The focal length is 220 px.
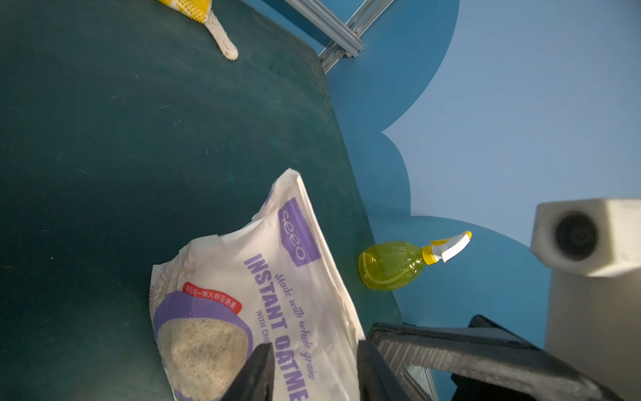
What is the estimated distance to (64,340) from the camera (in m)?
0.172

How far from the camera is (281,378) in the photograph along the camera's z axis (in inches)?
4.95

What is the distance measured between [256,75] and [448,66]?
378 mm

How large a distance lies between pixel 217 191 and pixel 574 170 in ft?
1.822

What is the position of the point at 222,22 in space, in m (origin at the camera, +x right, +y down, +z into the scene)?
(-0.159, -0.302, 0.378)

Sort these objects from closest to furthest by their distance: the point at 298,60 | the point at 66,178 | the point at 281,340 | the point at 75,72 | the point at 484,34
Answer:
1. the point at 281,340
2. the point at 66,178
3. the point at 75,72
4. the point at 484,34
5. the point at 298,60

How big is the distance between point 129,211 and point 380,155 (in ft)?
1.643

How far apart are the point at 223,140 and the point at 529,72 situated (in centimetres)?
51.5

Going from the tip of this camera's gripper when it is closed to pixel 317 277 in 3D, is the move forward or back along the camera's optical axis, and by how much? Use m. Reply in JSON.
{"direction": "forward", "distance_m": 0.021}

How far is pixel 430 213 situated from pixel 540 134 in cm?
21.8

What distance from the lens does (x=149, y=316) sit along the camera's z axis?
0.212 m

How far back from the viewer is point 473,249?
0.468 metres

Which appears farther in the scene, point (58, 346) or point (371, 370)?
point (58, 346)

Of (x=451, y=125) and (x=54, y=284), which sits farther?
(x=451, y=125)

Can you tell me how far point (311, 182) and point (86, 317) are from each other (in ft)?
1.085

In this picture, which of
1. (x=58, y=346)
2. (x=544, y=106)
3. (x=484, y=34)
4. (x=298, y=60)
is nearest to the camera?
(x=58, y=346)

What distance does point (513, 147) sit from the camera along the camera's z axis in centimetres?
40.7

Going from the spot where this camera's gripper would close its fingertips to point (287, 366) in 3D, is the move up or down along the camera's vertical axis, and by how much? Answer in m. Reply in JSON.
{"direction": "down", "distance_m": 0.029}

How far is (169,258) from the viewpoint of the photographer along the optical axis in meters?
0.234

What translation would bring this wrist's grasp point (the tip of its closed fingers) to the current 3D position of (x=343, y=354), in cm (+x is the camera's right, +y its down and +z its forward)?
(1.3, 1.5, 1.9)

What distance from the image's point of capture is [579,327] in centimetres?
9.9

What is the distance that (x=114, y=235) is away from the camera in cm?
20.9

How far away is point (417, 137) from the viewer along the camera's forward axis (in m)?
0.502

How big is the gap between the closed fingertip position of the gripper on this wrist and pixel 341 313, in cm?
2.1

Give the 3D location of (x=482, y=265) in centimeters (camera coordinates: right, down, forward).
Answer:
(34.1, 9.7, 46.2)

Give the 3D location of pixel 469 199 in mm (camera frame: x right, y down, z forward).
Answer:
(315, -29, 460)

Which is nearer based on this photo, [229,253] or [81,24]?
[229,253]
